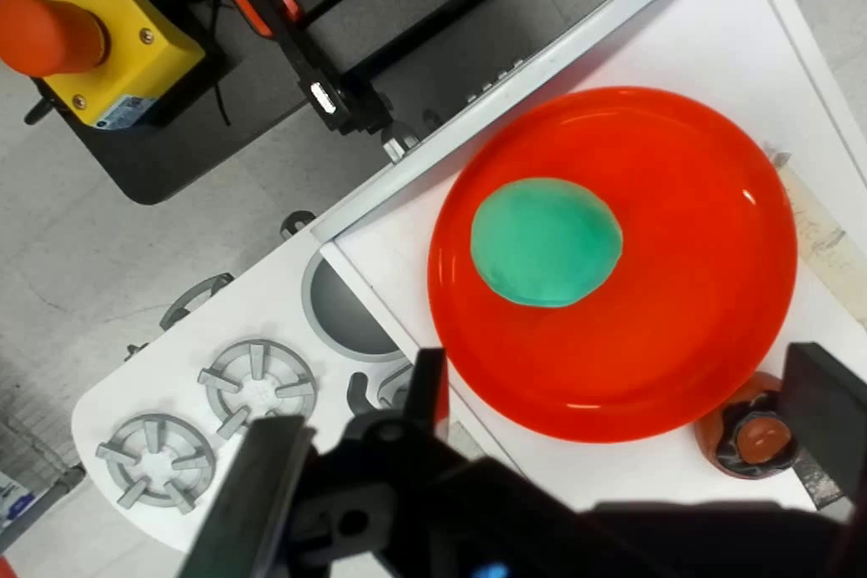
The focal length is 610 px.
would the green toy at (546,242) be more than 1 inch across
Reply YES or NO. YES
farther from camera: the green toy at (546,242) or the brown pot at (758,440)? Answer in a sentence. In terms of distance to the camera, between the green toy at (546,242) and the brown pot at (758,440) the larger belongs to the brown pot.
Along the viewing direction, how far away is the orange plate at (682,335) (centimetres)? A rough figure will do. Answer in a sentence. The distance from the camera to the orange plate at (682,335) is 33 centimetres.
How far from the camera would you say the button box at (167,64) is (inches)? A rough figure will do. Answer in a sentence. The depth of the button box at (167,64) is 14 inches.
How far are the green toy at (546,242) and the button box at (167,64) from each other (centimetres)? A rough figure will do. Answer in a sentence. The Euclidean distance from the green toy at (546,242) to the button box at (167,64) measures 25 centimetres.
